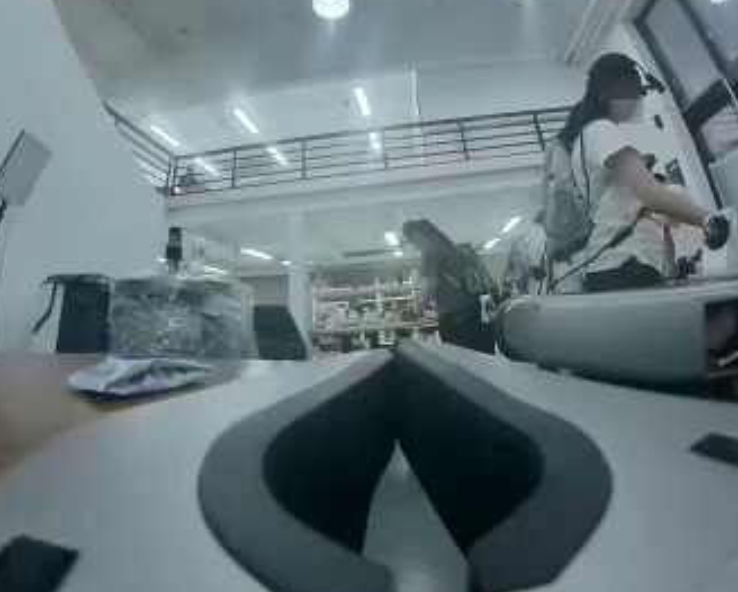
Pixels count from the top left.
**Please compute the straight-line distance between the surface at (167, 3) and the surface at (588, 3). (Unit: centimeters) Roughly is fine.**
~696 cm

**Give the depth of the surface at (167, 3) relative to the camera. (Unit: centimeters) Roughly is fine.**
~360 cm

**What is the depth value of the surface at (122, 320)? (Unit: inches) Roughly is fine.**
~55 in

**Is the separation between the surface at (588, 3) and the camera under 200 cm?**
No

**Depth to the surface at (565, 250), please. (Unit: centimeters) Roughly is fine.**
~107 cm

